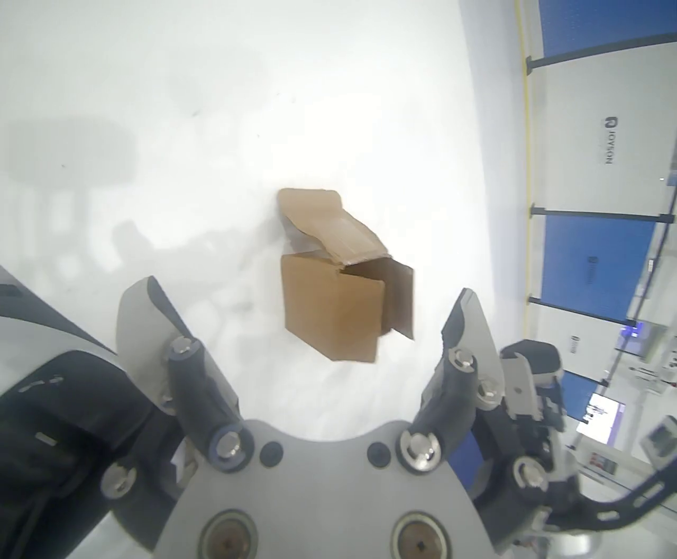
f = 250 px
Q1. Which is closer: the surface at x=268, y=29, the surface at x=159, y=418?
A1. The surface at x=159, y=418, it seems.

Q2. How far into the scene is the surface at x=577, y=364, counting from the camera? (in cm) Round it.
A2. Estimated at 363 centimeters.

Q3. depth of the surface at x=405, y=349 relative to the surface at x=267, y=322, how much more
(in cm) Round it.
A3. 19 centimeters.

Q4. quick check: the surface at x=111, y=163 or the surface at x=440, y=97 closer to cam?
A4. Going with the surface at x=111, y=163.

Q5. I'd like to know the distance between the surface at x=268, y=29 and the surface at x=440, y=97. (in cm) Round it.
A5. Close to 27 centimeters.

